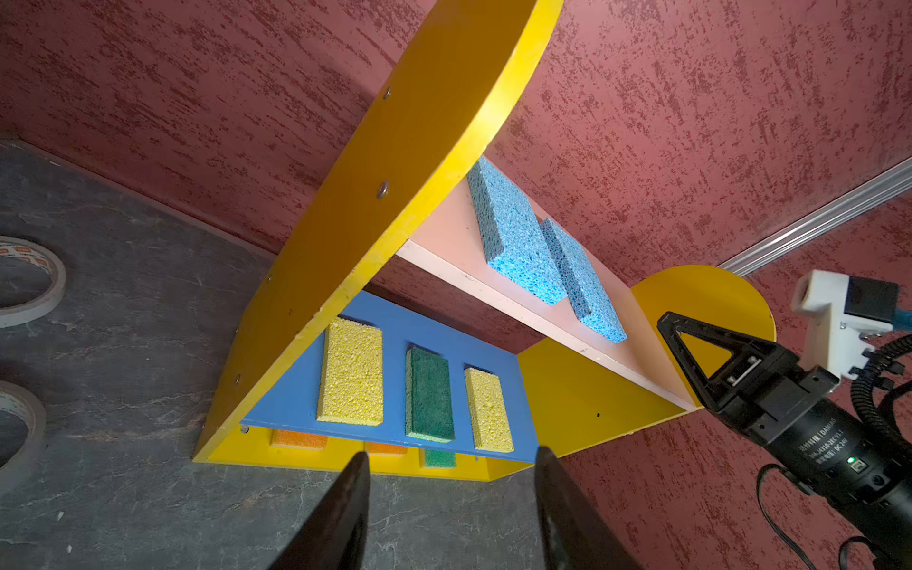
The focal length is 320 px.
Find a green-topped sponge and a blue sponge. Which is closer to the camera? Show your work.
Green-topped sponge: at (429, 402), depth ≈ 44.4 cm
Blue sponge: at (593, 309), depth ≈ 28.5 cm
Depths: 28.5 < 44.4
Closer to the camera: blue sponge
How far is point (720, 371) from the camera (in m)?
0.273
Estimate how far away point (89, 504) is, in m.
0.307
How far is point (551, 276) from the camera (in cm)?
24.8
